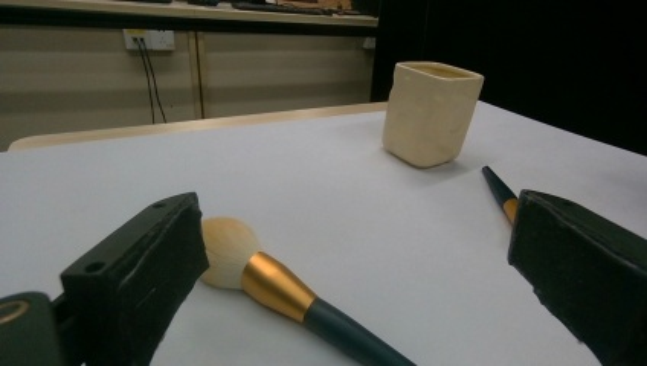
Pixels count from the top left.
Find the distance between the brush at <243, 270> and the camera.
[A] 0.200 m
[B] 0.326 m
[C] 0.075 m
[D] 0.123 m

A

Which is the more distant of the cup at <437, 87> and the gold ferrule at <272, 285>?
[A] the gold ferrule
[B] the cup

B

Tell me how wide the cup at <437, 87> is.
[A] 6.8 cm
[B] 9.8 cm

B

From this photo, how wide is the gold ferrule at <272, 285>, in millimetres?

25 mm.

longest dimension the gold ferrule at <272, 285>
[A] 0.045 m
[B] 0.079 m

A

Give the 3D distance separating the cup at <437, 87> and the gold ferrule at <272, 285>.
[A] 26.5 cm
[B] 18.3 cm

A

